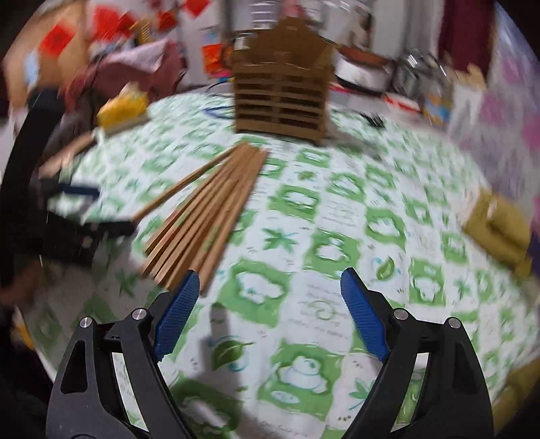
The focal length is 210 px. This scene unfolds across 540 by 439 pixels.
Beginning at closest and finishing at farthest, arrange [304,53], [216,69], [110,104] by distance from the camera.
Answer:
[304,53] < [110,104] < [216,69]

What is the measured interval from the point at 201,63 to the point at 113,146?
2486 mm

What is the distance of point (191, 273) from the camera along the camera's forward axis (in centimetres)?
10.7

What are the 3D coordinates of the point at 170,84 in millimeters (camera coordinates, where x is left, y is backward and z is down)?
(1015, -1616, -1332)

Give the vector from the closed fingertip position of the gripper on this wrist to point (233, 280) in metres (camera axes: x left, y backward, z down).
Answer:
(0.027, -0.010, 0.008)

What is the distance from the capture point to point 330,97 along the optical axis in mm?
595

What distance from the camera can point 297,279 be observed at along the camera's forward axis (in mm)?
140

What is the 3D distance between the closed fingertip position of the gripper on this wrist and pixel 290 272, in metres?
0.020

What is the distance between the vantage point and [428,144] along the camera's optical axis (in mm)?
353

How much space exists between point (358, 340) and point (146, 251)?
168 mm

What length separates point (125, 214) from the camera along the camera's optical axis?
177 millimetres

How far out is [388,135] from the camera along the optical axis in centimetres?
34.9

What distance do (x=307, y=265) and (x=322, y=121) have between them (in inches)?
8.32

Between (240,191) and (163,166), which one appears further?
(163,166)

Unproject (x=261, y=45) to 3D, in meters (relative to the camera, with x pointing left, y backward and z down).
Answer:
(0.014, -0.248, -0.271)

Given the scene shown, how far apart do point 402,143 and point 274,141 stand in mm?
261

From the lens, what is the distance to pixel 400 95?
60.8 cm

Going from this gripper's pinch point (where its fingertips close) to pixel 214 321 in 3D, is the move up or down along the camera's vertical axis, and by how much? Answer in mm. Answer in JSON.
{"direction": "down", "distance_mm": 30}

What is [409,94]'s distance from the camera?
0.576 meters

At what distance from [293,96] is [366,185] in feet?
0.508

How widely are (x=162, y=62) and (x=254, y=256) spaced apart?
2.033m

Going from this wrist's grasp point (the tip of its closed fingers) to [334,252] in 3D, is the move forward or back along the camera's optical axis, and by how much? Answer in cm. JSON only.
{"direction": "forward", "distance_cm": 2.7}

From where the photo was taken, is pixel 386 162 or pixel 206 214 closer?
pixel 206 214

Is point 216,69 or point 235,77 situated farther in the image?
point 216,69

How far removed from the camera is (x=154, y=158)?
253mm

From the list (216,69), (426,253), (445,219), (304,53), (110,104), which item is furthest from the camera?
(216,69)

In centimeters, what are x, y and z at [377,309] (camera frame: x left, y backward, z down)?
(-4.5, -7.3, 4.0)
